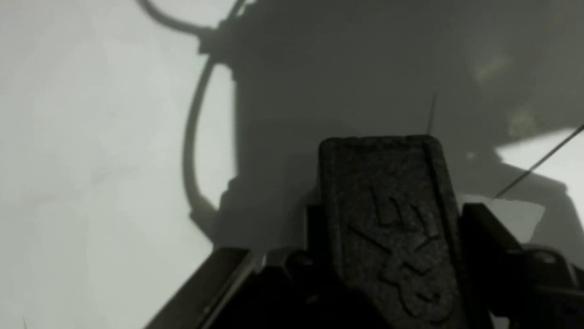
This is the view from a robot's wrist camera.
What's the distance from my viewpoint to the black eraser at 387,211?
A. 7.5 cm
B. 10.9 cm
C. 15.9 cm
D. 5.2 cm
C. 15.9 cm
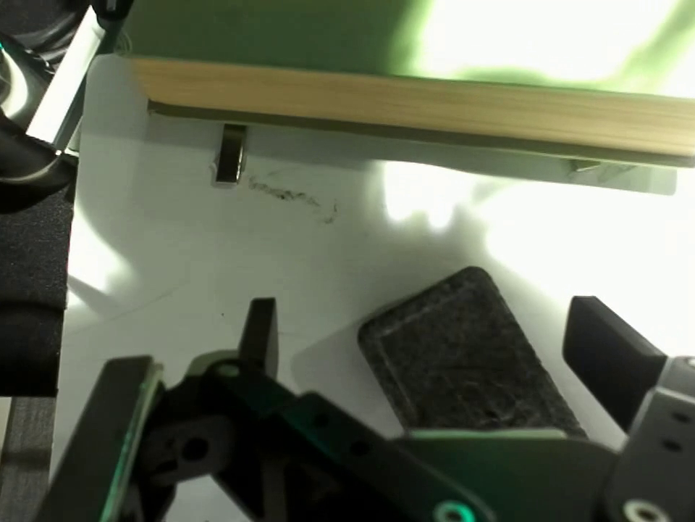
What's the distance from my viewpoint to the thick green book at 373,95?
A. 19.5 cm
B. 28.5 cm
A. 19.5 cm
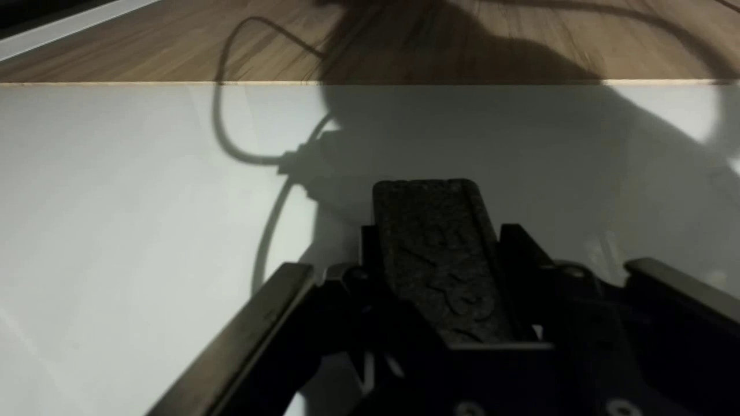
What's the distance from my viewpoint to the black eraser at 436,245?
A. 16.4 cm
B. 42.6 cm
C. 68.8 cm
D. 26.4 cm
A. 16.4 cm
